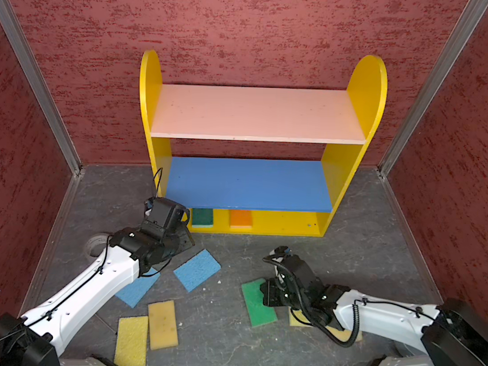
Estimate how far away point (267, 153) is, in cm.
122.4
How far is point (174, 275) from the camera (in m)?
0.945
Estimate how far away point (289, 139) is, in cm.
73.7
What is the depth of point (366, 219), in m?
1.099
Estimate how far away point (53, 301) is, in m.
0.458
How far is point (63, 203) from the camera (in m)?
1.183
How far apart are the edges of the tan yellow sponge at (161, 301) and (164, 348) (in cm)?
11.6
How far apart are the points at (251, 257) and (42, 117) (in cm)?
81.4
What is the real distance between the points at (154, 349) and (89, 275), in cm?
40.7
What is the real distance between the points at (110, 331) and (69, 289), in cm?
43.4
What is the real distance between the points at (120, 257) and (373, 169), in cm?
105.8
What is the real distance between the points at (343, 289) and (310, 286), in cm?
6.7
